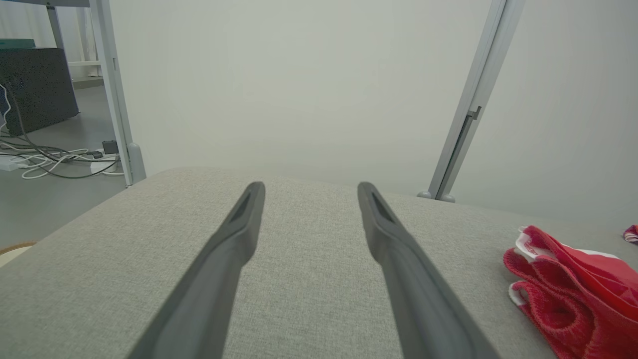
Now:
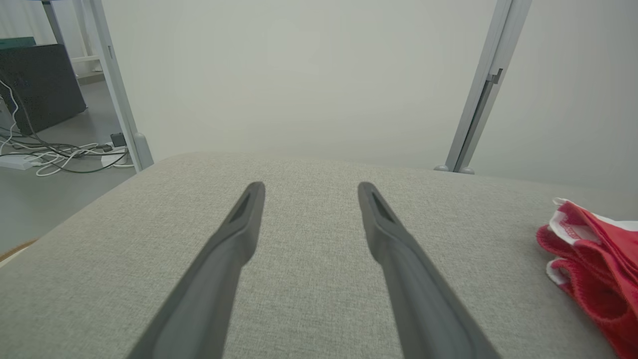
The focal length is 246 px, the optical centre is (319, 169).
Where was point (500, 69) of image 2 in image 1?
[479, 106]
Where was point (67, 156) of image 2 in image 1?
[55, 160]
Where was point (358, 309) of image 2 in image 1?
[340, 321]
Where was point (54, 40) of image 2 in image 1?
[53, 44]
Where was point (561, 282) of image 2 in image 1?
[520, 303]
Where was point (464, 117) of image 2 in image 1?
[447, 148]
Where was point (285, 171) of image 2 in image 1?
[278, 190]
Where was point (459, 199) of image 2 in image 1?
[436, 225]
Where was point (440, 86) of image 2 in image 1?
[425, 118]
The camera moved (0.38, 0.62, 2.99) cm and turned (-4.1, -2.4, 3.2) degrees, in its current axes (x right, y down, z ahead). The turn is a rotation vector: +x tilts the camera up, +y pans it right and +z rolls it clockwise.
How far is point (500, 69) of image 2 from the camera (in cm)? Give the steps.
Match in image 1: (479, 106)
Lens distortion: small
Without the rotation = (479, 106) rotated by (4.1, 2.4, -3.2) degrees = (494, 75)
Shift in x = 494 - 500 = -6 px, too small to triangulate
Estimated depth ≈ 57.2 cm
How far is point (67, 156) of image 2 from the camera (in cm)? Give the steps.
Match in image 1: (55, 160)
Lens distortion: too large to triangulate
Estimated depth ≈ 124.0 cm
